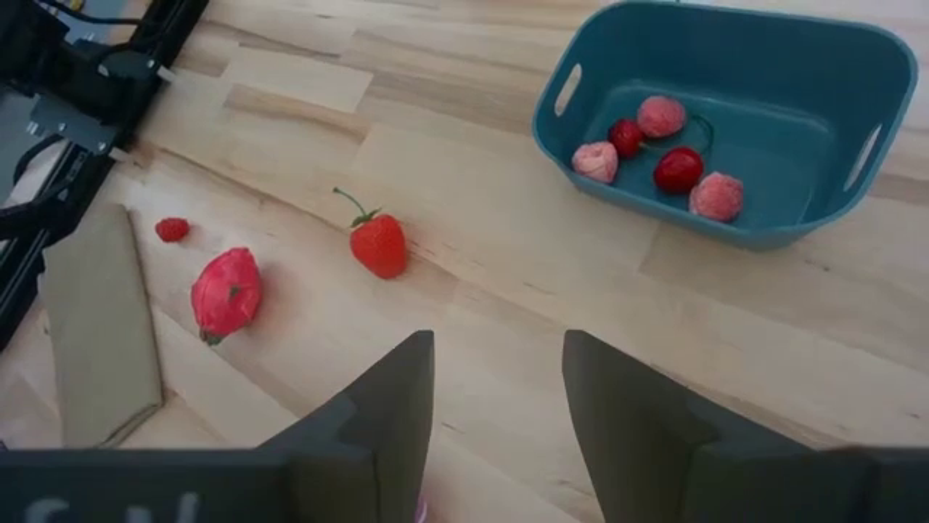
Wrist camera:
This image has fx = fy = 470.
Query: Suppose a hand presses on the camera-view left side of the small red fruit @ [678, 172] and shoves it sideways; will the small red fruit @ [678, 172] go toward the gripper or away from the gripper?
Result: Away from the gripper
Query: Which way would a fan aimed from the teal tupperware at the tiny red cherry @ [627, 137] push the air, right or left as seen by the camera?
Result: Left
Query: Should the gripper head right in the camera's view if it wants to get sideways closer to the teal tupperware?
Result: Yes
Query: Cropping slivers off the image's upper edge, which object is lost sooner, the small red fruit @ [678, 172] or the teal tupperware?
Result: The teal tupperware
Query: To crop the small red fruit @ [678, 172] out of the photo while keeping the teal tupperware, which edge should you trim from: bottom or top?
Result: Bottom
